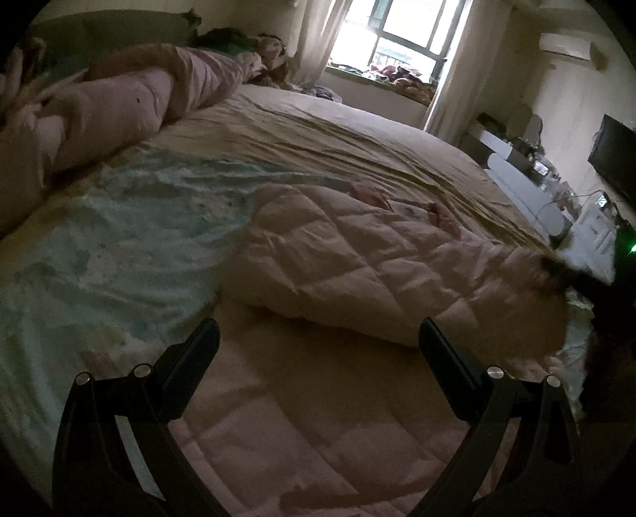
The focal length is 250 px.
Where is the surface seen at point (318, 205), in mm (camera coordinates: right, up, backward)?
(0, 60, -303)

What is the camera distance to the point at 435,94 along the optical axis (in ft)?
6.667

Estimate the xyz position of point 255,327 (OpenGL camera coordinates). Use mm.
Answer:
(-57, -68, -211)

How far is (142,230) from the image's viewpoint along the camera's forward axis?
0.979 ft

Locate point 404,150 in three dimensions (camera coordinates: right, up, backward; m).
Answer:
(0.341, 0.403, -0.860)

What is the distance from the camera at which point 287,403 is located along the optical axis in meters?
0.165

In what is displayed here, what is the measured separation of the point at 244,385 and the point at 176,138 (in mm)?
642

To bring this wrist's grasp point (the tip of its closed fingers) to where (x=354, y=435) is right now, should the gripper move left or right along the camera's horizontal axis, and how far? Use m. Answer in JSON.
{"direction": "right", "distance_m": 0.030}

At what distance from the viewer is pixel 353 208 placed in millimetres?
307

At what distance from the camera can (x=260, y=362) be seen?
0.186 m

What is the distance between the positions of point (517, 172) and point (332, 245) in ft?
7.103

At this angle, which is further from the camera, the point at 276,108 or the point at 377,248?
the point at 276,108

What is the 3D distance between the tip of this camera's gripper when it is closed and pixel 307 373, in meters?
0.091

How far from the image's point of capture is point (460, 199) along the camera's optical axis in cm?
64.6

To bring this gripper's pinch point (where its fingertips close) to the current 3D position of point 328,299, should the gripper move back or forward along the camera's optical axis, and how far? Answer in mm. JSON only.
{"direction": "forward", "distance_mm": 88}

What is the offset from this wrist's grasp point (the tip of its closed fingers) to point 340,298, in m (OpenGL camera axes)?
(0.021, -0.006, -0.088)

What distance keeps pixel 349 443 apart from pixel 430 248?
0.720 feet

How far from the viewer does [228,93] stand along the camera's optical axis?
0.858 metres

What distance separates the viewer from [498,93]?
71.94 inches

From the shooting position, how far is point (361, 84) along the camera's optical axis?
2167 mm

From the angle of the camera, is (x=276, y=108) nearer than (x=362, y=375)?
No

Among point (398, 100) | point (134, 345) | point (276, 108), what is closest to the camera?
point (134, 345)

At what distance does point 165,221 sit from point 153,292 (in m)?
0.137

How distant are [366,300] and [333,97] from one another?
7.971 ft

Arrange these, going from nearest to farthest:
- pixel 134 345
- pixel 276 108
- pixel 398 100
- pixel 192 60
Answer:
pixel 134 345 → pixel 192 60 → pixel 276 108 → pixel 398 100

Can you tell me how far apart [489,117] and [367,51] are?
5.736 ft

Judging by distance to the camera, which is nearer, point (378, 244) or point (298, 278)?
point (298, 278)
